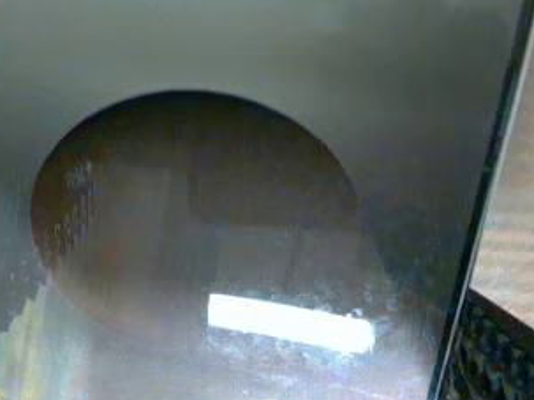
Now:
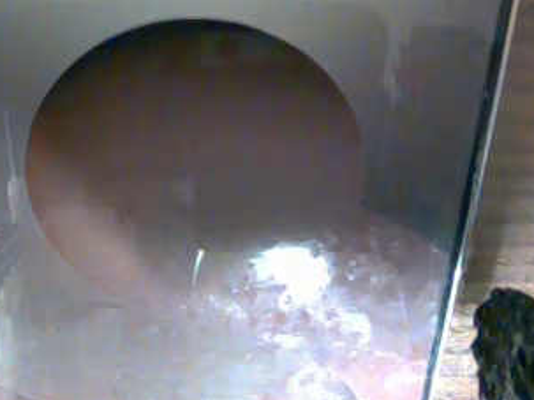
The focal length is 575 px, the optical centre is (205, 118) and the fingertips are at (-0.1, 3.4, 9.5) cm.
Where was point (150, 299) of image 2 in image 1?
[153, 338]
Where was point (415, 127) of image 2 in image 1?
[411, 195]
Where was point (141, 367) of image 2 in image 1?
[145, 395]
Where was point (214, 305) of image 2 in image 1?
[212, 346]
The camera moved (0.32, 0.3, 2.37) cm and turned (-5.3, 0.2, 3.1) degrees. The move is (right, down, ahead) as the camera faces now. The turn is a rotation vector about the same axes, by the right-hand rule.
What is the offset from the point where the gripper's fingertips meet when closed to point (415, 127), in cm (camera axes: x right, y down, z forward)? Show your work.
Match in image 1: (411, 195)
Lens distortion: small
With the camera's turn undone = (411, 195) rotated by (5.3, -0.2, -3.1) degrees = (410, 130)
Disparity in x = 410 - 415 = -5 px, too small to triangulate
Depth ≈ 8.5 cm
Right of the camera = (x - centre x) · depth / focal length = (415 - 205) · 8.5 / 575 = 3.1 cm
Down from the camera = (y - centre y) · depth / focal length = (127 - 118) · 8.5 / 575 = 0.1 cm
From the fingertips = (right, down, depth) - fingertips = (3.1, 0.1, 8.5) - (-0.1, 3.4, 9.5) = (3.2, -3.3, -1.0) cm
Between the fingers? no
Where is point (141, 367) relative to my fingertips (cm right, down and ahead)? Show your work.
Match in image 1: (145, 395)
Lens distortion: small
With the camera's turn undone = (145, 395) rotated by (5.3, -0.2, -3.1) degrees = (158, 335)
Disparity in y = 335 - 367 = -32 px
Pixels from centre = 335 - 118 = 217 px
Depth = (focal length · move down - pixels from centre · move ahead) / disparity = (575 · 0.3 - 217 · 2.37) / (-32) = (172.5 - 514.29) / (-32) = -341.79 / (-32) = 10.7 cm
Right of the camera = (x - centre x) · depth / focal length = (141 - 205) · 10.7 / 575 = -1.2 cm
Down from the camera = (y - centre y) · depth / focal length = (367 - 118) · 10.7 / 575 = 4.6 cm
From the fingertips = (right, down, depth) - fingertips = (-1.2, 4.6, 10.7) - (-0.1, 3.4, 9.5) = (-1.1, 1.2, 1.2) cm
Between the fingers? maybe
